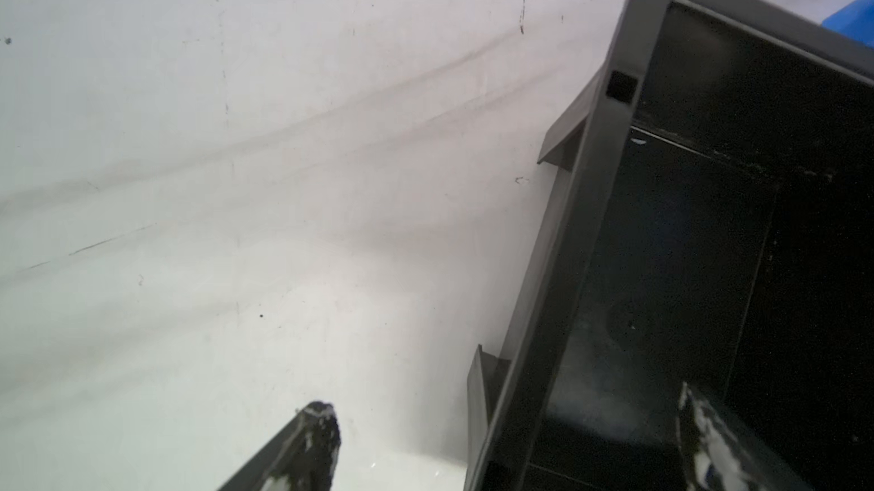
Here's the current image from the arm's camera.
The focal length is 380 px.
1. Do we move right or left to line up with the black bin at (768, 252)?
right
